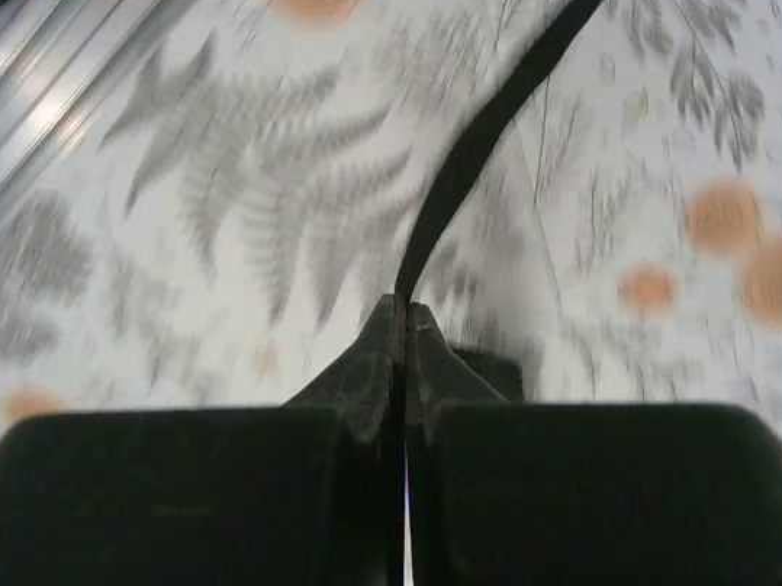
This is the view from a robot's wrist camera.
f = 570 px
Q: Putting the aluminium rail near (87, 64) and the ribbon near (501, 129) in a lunchbox without changing their sideways order in the image, on which side does the ribbon near (501, 129) end up: left or right?
A: right
Q: To nest the ribbon near (501, 129) onto the aluminium rail near (87, 64), which horizontal direction must the ribbon near (501, 129) move as the camera sees it: left or right?
A: left
